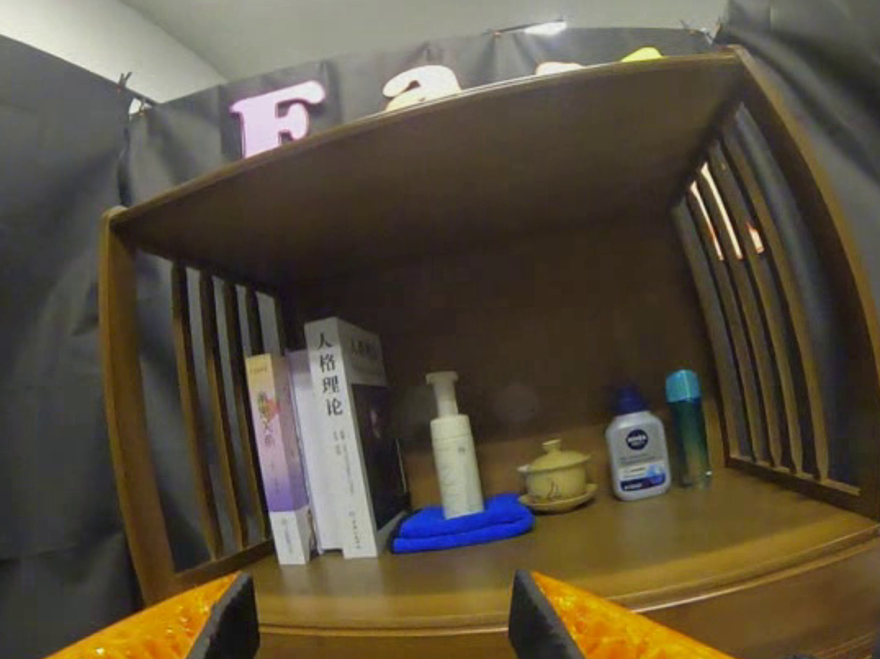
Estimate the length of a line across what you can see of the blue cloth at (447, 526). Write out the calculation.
Real size: about 13.2 cm
Edges: (394, 536), (529, 511)
Apparent size = sqrt((529 - 394)^2 + (536 - 511)^2) = 137 px
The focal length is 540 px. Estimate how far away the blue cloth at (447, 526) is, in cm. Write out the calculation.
Depth = focal length * real size / apparent size = 540 * 13.2 / 137 = 52.0 cm
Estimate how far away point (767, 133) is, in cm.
27.1
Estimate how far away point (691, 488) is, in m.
0.490
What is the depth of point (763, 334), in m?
0.402
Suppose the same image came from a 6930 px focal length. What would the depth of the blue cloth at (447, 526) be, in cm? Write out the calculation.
Depth = focal length * real size / apparent size = 6930 * 13.2 / 137 = 667.7 cm
